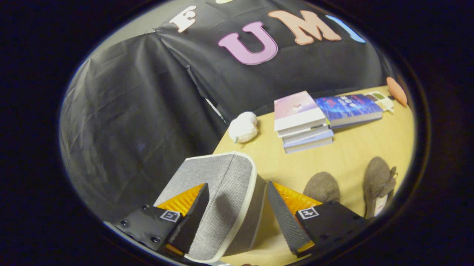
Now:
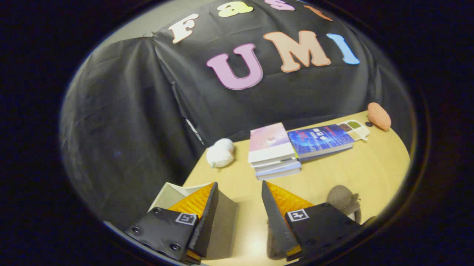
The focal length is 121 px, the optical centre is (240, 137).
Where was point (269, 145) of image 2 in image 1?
[295, 112]
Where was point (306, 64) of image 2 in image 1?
[319, 38]
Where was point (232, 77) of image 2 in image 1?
[247, 53]
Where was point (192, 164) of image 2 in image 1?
[215, 144]
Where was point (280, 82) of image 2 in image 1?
[296, 55]
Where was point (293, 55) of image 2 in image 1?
[303, 30]
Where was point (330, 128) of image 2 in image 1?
[357, 96]
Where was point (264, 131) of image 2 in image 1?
[289, 99]
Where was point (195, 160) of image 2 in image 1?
[218, 139]
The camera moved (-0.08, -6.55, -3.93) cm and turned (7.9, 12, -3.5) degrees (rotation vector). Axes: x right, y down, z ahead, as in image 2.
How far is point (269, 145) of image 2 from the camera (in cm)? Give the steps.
Match in image 1: (295, 112)
Lens distortion: too large to triangulate
Depth by eye: about 44.3 cm
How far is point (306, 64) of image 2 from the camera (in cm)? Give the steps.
Match in image 1: (319, 38)
Lens distortion: too large to triangulate
Depth by eye: about 48.9 cm
